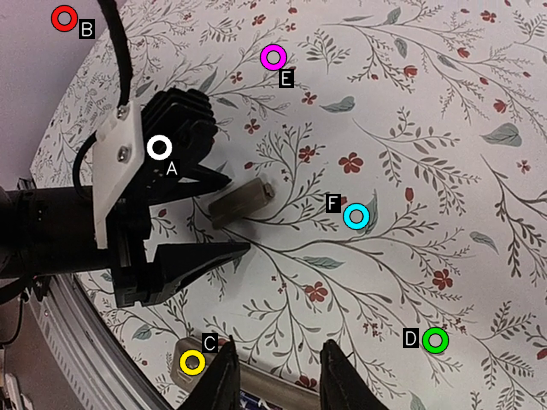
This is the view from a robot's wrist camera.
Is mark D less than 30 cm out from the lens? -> Yes.
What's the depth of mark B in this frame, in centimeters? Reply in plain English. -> Seen from the camera, mark B lies at a depth of 40.3 cm.
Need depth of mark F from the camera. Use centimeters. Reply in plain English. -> From the lens, mark F is about 19.8 cm away.
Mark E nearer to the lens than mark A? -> No.
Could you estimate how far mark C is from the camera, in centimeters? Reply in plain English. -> The distance between the camera and mark C comes out to 20.1 cm.
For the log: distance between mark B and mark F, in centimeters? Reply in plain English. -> Measured point to point, mark B and mark F are 65.4 cm apart.
